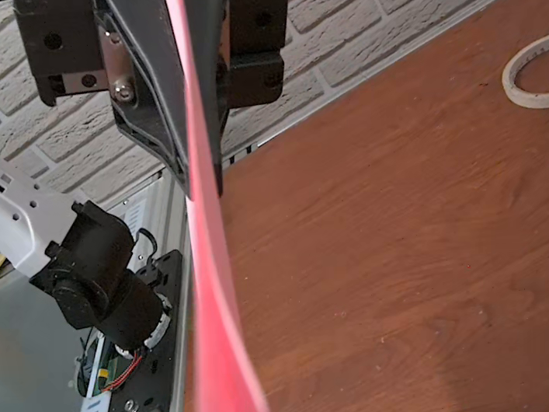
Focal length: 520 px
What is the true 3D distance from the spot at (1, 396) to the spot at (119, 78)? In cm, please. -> About 59.8 cm apart.
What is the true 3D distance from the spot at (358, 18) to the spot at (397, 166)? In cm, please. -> About 26.6 cm apart.
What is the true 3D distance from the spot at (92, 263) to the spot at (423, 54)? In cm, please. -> About 42.3 cm apart.
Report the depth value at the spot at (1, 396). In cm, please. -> That's 64.6 cm.
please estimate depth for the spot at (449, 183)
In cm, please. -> Close to 45.9 cm.
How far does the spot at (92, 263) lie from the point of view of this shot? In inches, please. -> 19.0 in.
